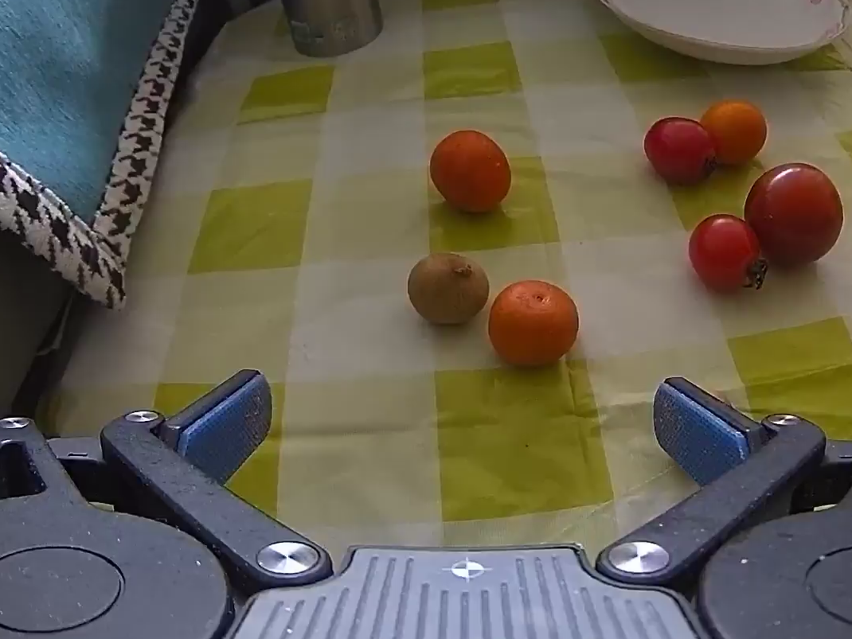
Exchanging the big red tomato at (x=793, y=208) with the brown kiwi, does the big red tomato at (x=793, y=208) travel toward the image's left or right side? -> left
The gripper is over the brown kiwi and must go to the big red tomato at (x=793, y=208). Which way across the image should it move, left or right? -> right
